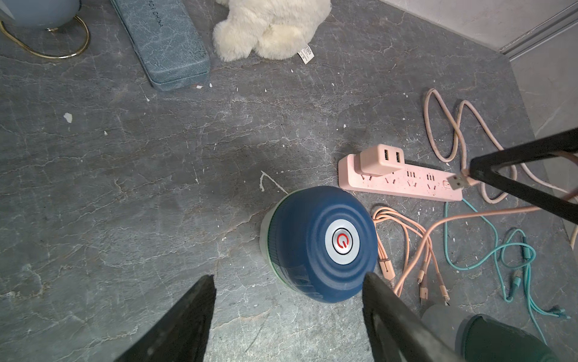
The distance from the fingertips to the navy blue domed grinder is 5.0 cm.
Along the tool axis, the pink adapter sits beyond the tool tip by 16.3 cm.
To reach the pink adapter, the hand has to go right.
